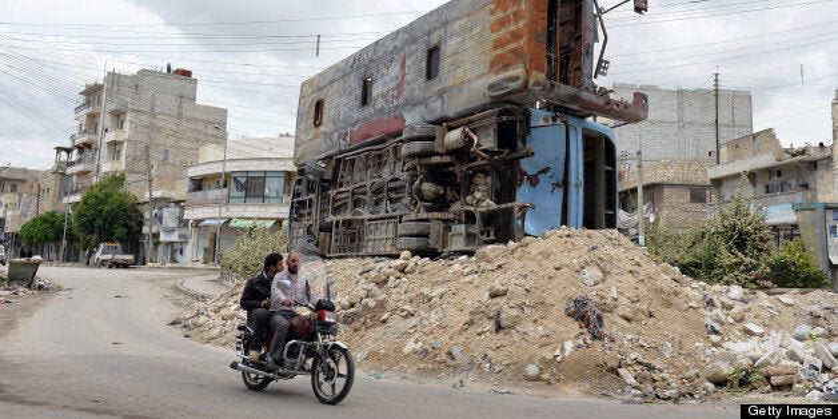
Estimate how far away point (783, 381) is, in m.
7.785
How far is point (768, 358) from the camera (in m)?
8.211
